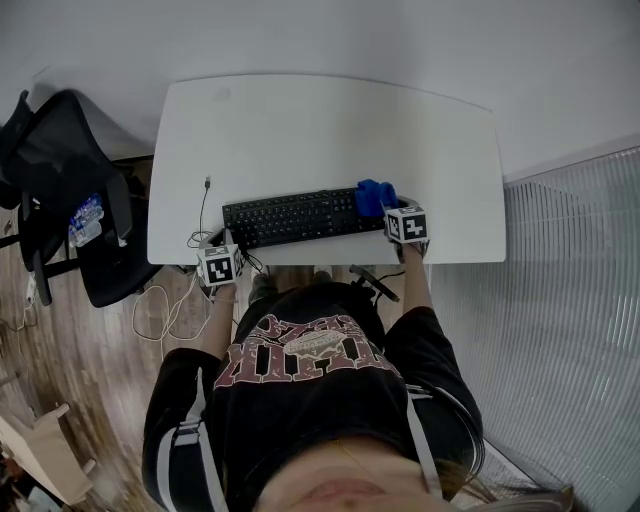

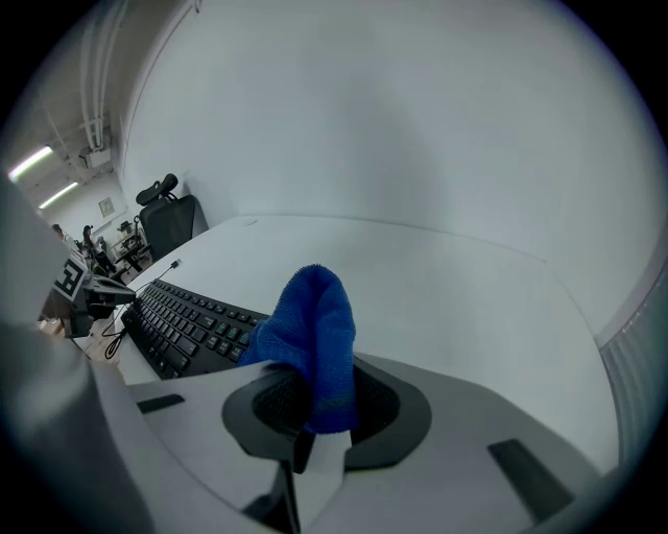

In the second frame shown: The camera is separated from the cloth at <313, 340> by 9.3 cm.
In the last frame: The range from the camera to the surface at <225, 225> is 56.6 cm.
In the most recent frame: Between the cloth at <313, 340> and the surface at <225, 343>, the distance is 11.8 cm.
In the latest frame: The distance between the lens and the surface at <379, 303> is 20.2 cm.
